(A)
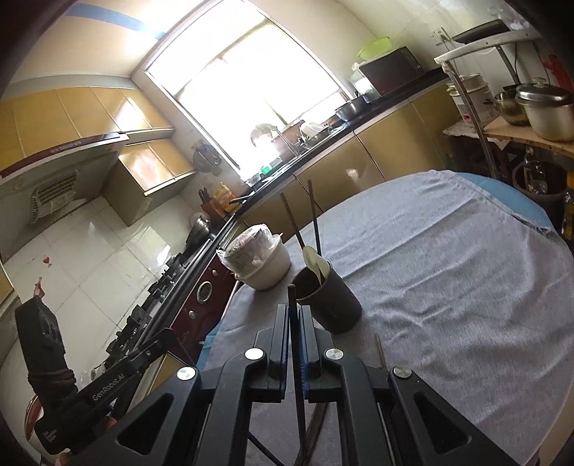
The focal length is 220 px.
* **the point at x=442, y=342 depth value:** 20.4 centimetres.
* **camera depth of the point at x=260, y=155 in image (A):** 172.6 centimetres.
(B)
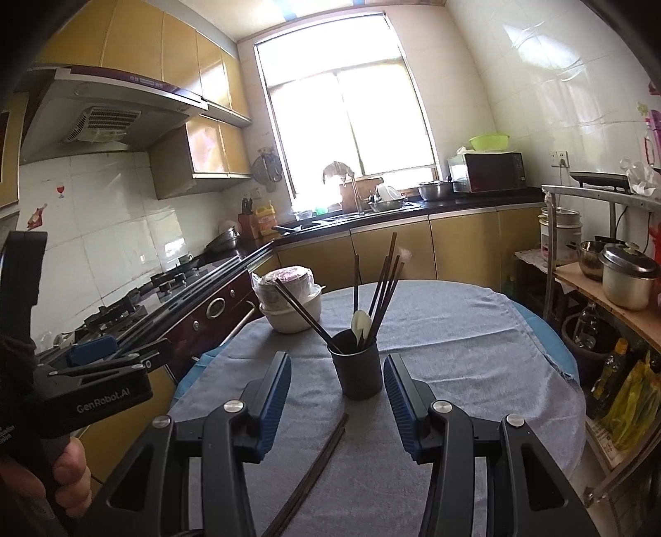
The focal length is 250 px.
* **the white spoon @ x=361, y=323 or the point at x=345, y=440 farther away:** The white spoon @ x=361, y=323.
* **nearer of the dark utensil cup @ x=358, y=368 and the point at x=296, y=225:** The dark utensil cup @ x=358, y=368.
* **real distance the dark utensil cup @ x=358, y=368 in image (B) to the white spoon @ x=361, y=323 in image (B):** 7.6 centimetres.
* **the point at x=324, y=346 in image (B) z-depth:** 58.9 centimetres.
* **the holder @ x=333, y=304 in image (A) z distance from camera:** 31.1 centimetres.
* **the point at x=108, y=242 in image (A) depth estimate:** 100.9 centimetres.
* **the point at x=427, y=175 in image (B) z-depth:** 168.6 centimetres.
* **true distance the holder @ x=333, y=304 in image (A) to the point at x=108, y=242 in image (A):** 137.2 centimetres.
